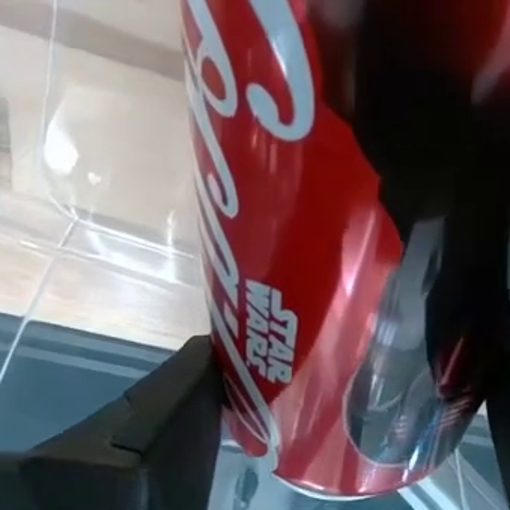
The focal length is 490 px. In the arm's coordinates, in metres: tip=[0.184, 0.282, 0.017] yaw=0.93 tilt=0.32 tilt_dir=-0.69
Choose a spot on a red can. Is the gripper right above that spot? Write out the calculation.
Red can: at (411, 122)
Where the gripper would land: (333, 358)
Offset right in the image ≈ 0.004 m
Offset up in the image ≈ 0.064 m
Image right, in the arm's axes = (cos(yaw), sin(yaw)) = (cos(0.93), sin(0.93)) = (0.598, 0.802)
Image up, in the arm's axes = (-sin(yaw), cos(yaw)) = (-0.802, 0.598)
Move = offset right × image right + offset up × image up = 0.004 × (0.598, 0.802) + 0.064 × (-0.802, 0.598) = (-0.049, 0.041) m
Goal = tip + move = (0.184, 0.282) + (-0.049, 0.041) = (0.135, 0.323) m
Distance to move = √((-0.049)² + 0.041²) = 0.064 m
Lined up (within 0.02 m)? 0.064 ≥ 0.02, so no
